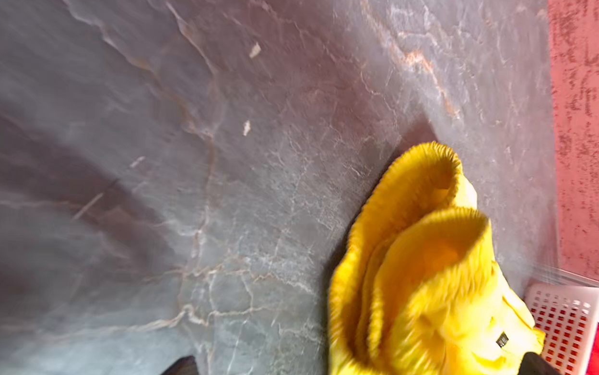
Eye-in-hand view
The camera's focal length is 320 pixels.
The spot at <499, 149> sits 0.321 m from the camera.
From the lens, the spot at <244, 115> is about 0.139 m away.
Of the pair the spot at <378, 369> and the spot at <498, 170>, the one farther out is the spot at <498, 170>.
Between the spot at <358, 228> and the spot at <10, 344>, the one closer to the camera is the spot at <10, 344>.
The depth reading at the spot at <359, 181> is 0.189 m.
